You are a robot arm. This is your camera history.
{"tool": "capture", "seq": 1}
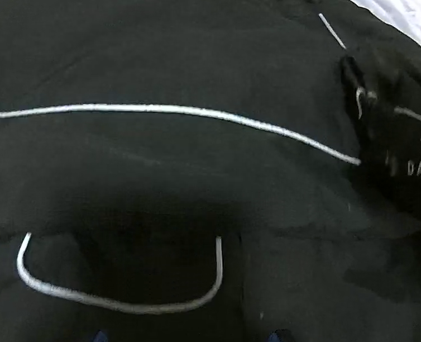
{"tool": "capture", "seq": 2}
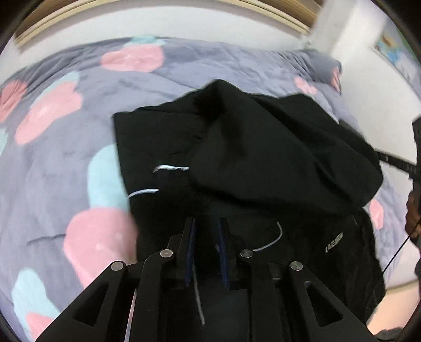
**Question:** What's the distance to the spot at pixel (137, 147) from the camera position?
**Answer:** 211 mm

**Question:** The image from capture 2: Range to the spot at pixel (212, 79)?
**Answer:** 408 mm

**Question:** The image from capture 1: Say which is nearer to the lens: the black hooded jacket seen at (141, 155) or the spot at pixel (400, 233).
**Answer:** the black hooded jacket seen at (141, 155)

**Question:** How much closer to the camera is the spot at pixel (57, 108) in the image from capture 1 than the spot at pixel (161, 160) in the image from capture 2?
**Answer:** 30 mm

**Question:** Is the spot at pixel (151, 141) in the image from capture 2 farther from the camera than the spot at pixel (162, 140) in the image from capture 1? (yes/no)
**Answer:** yes

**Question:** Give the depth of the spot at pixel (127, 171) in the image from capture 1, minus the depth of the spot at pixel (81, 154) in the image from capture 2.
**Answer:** -76 mm

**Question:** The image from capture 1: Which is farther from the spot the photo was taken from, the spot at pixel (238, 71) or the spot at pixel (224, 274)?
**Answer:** the spot at pixel (238, 71)

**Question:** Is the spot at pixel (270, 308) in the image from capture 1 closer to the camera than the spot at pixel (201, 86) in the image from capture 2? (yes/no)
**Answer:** yes

